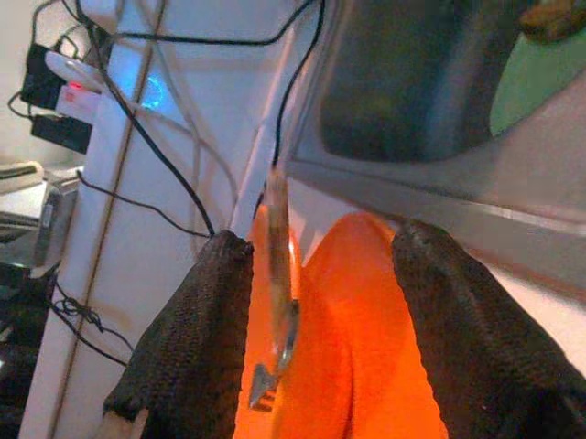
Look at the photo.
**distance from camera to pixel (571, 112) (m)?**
About 0.131 m.

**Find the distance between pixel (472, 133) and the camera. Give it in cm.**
About 40.7 cm.

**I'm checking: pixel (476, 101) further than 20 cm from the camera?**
Yes.

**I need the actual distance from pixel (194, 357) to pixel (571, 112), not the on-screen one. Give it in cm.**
About 14.8 cm.

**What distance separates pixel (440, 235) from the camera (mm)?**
About 88 mm.

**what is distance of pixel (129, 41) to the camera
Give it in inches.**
About 17.0 in.

